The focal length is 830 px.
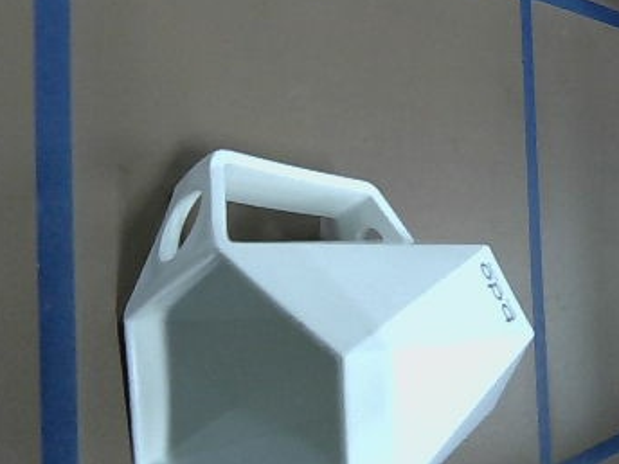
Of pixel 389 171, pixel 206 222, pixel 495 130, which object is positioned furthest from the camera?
pixel 495 130

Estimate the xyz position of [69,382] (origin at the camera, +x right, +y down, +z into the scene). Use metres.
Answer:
(-0.062, 0.039, 0.227)

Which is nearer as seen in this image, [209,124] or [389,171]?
[209,124]

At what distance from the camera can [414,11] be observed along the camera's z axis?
33.0cm

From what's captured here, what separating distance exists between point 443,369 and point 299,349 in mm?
47

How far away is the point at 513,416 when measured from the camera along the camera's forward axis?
14.86 inches

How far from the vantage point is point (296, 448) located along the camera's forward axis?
0.197 m

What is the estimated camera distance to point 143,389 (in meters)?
0.235

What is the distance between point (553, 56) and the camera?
40.9 cm

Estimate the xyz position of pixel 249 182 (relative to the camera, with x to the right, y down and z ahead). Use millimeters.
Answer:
(-18, -15, 251)

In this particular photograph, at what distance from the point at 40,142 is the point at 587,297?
0.306 meters

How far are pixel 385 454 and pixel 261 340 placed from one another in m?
0.039

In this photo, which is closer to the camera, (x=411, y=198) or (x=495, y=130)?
(x=411, y=198)

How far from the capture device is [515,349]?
0.258 meters

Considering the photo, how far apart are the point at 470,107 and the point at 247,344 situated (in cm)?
19.1

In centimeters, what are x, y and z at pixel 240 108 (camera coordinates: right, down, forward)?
(-2.2, -3.9, 26.6)

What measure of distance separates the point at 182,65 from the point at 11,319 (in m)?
0.087

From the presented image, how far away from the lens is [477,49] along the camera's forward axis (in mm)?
361

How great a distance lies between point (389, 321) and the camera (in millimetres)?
206

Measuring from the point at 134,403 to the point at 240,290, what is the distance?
0.056 metres

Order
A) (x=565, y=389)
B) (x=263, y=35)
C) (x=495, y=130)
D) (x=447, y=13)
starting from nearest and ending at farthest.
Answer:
(x=263, y=35), (x=447, y=13), (x=495, y=130), (x=565, y=389)

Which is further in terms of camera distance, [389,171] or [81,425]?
[389,171]

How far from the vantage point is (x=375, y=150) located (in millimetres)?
312
